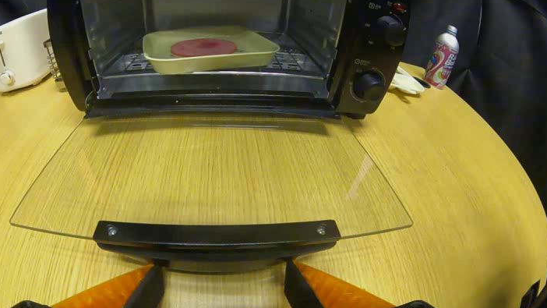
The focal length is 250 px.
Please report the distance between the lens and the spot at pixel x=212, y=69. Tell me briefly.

Around 23.2 centimetres.

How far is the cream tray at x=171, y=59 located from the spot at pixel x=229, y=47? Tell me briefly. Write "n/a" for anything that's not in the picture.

Estimated: 8.7 centimetres.

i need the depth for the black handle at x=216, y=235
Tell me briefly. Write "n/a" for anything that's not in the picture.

Approximately 12.3 centimetres.

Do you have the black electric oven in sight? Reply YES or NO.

YES

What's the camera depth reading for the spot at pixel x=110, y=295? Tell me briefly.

Somewhere near 8.1 centimetres.

